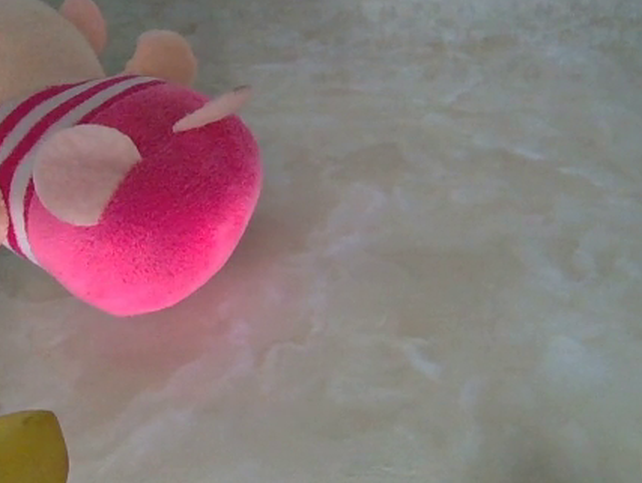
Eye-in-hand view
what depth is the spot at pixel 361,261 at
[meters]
0.231 m

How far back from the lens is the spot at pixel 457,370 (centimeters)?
19.5 cm

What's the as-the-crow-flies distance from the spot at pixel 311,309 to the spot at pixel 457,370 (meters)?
0.056 m

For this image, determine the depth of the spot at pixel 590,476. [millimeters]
168 mm

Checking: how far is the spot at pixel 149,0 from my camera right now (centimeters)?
40.7 cm

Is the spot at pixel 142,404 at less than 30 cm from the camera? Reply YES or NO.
YES

